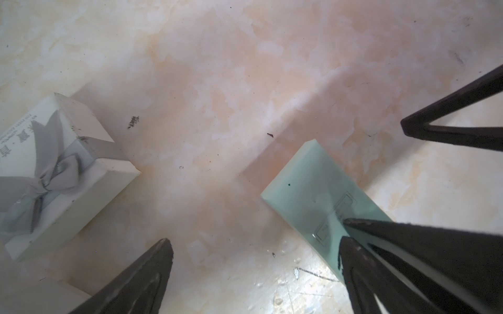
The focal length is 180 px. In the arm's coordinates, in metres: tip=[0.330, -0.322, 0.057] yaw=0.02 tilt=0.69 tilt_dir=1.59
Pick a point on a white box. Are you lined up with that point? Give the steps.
White box: pixel (62, 173)
Going straight down, the gripper lands at: (253, 230)
Offset right in the picture ≈ -0.119 m
Offset up in the picture ≈ 0.038 m
Picture right, in the arm's axes = (cos(yaw), sin(yaw)) = (cos(0.02), sin(0.02)) = (1.000, 0.020)
Picture up, in the arm's axes = (-sin(yaw), cos(yaw)) = (-0.020, 1.000)
Move = offset right × picture right + offset up × picture up = -0.119 × (1.000, 0.020) + 0.038 × (-0.020, 1.000) = (-0.120, 0.036) m
Target = tip + move = (0.330, -0.322) + (-0.120, 0.036) = (0.210, -0.286) m
Distance to move = √((-0.120)² + 0.036²) = 0.125 m
Lined up (within 0.02 m)? 0.125 ≥ 0.02, so no
